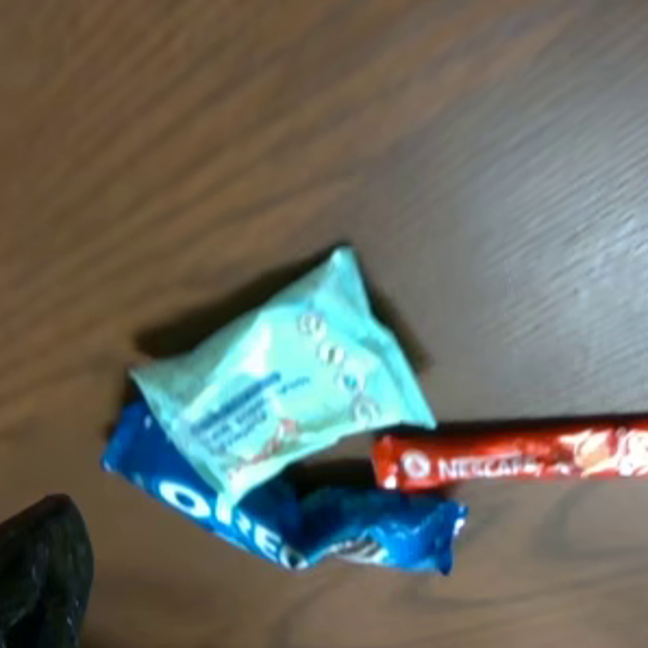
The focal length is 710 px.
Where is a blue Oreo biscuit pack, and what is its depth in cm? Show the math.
Position in the image: (364, 527)
Edge pixels: (106, 451), (451, 560)
Size in pixels = sqrt((451 - 106)**2 + (560 - 451)**2) = 362 px
Actual size ~ 18.8 cm
Distance from the camera = focal length * actual size / size in pixels = 710 * 18.8 / 362 = 36.9 cm
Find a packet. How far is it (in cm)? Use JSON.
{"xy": [296, 379], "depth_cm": 30.7}
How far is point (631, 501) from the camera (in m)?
0.355
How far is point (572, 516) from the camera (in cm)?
36.6
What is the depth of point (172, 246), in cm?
30.8
